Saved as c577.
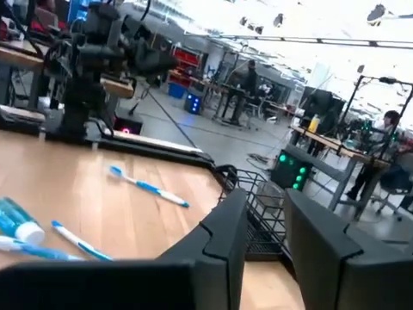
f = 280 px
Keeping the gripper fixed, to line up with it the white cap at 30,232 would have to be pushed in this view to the right.
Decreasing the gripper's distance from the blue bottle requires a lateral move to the left.
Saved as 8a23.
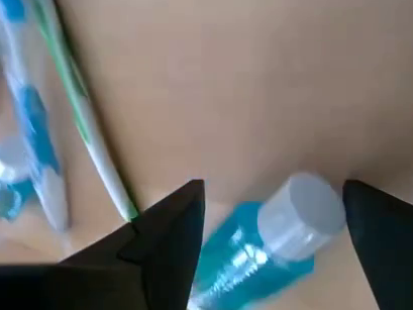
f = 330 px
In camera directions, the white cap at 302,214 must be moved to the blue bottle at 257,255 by 13 millimeters left, 16 millimeters down and 13 millimeters forward.
